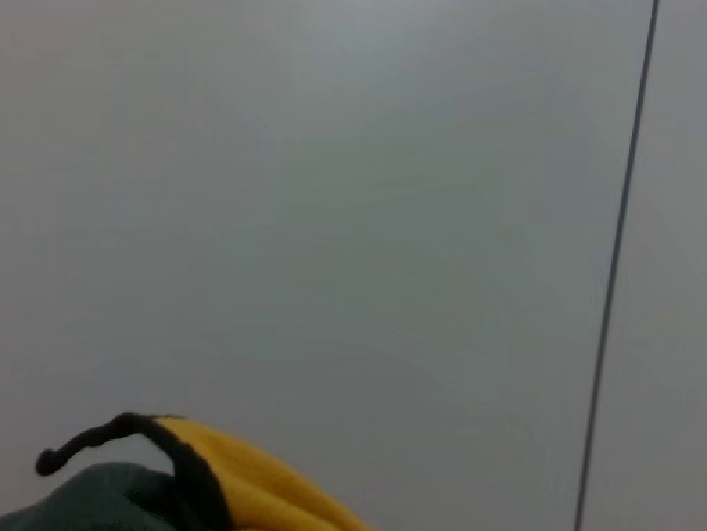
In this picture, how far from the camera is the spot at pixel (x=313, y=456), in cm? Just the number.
45.4

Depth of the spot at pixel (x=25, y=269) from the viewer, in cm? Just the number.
48.1

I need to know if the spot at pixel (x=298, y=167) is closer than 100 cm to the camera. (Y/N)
Y.

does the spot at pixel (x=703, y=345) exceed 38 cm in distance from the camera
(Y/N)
Y.

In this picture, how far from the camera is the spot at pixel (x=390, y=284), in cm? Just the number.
49.1

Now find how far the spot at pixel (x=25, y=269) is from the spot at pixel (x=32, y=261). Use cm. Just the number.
0.6

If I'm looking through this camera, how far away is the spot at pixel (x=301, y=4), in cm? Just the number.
55.1

